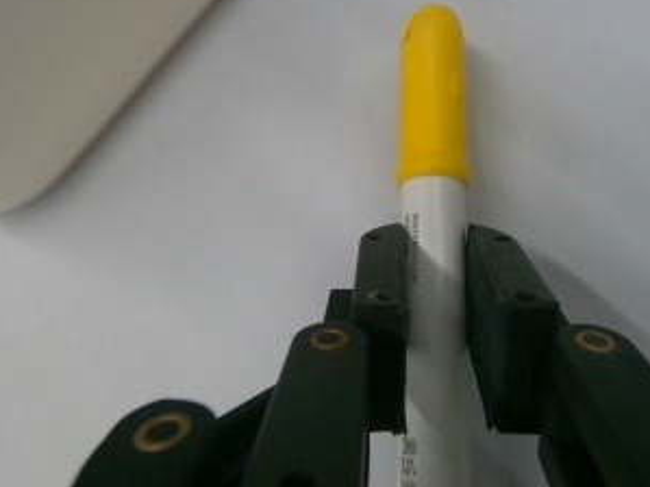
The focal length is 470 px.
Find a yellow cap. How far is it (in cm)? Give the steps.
Location: (433, 98)
Edge pixels: (401, 94), (464, 94)
Apparent span = 464 - 401 = 63 px
Real span: about 1.3 cm
Depth = focal length * real span / apparent span = 470 * 1.3 / 63 = 9.7 cm
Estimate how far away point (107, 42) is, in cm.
12.8
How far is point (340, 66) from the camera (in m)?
0.143
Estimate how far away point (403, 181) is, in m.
0.099
